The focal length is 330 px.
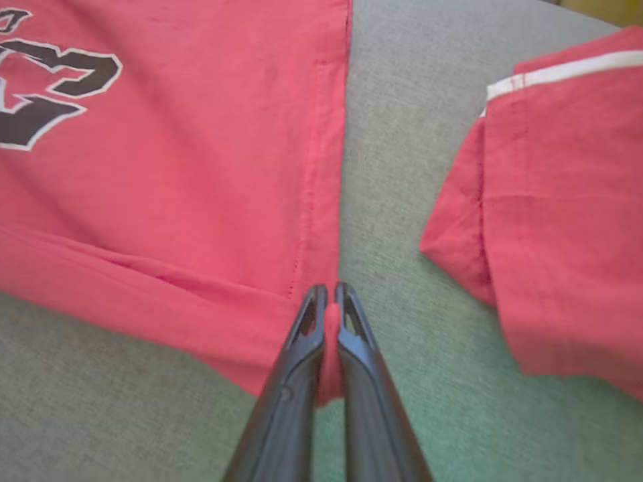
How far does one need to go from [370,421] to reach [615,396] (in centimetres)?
13.1

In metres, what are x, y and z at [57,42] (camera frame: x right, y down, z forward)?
(-0.160, -0.121, 0.204)

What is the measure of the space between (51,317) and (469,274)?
0.600 ft

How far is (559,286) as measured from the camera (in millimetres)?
108

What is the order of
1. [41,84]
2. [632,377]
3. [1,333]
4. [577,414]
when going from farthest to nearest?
[41,84] > [1,333] > [577,414] > [632,377]

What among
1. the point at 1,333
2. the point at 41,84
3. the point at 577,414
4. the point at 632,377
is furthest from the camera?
the point at 41,84

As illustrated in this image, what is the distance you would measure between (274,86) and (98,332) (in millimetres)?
150

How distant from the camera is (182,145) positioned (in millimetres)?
170

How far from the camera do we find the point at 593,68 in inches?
5.71

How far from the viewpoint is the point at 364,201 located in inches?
6.28

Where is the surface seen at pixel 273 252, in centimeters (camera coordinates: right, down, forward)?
(-2.1, 0.5, 14.5)

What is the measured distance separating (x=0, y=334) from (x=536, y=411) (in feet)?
0.755

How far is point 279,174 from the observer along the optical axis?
0.162 meters

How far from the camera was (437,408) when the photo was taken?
12.3 centimetres

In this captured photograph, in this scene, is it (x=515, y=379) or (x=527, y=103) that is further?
(x=527, y=103)

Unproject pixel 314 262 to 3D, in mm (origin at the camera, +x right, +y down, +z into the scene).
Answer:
(-3, 9, 140)

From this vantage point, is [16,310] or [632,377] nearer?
[632,377]

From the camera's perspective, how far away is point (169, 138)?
172 mm

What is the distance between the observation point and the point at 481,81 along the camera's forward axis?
0.653 ft

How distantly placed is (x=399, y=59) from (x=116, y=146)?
0.166m

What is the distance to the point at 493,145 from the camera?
0.157 m

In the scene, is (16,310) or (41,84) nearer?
(16,310)

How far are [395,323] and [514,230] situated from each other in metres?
0.062
